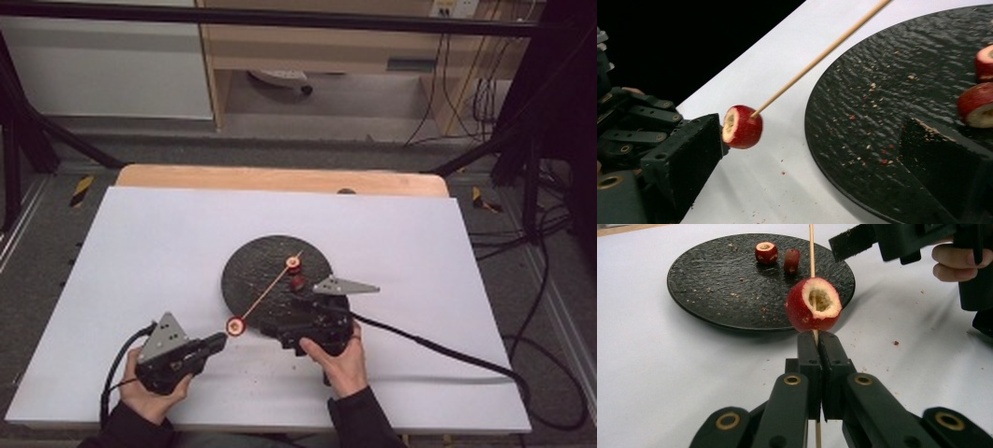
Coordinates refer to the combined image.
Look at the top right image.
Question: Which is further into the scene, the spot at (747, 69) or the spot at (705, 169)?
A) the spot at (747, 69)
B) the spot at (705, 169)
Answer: A

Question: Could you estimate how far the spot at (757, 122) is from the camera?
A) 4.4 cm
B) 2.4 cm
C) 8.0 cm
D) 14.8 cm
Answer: D

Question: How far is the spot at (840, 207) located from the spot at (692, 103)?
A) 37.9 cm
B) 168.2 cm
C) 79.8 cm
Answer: A

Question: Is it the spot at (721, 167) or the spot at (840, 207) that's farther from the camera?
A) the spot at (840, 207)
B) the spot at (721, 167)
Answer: B

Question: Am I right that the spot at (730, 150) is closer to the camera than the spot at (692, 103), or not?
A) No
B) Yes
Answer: B

